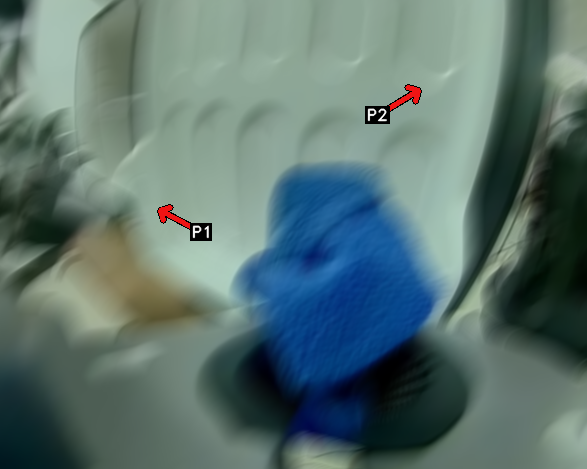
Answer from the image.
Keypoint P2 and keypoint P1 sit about 32.7 centimeters from each other.
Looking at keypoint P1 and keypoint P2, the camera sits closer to keypoint P2.
